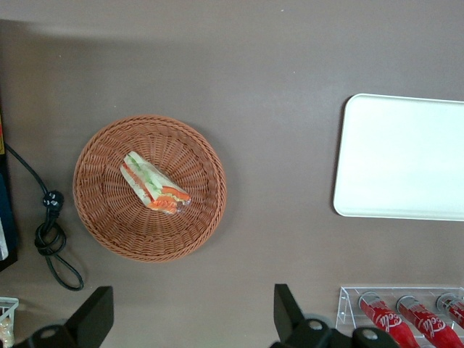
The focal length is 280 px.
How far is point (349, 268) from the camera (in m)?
0.648
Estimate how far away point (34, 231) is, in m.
0.593
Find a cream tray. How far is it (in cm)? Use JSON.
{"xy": [402, 156], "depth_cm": 61.8}
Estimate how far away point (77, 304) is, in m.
0.621
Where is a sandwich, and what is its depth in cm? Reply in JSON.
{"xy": [154, 183], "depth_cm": 51.3}
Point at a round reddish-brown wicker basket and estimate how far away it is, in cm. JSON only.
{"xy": [101, 217], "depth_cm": 56.9}
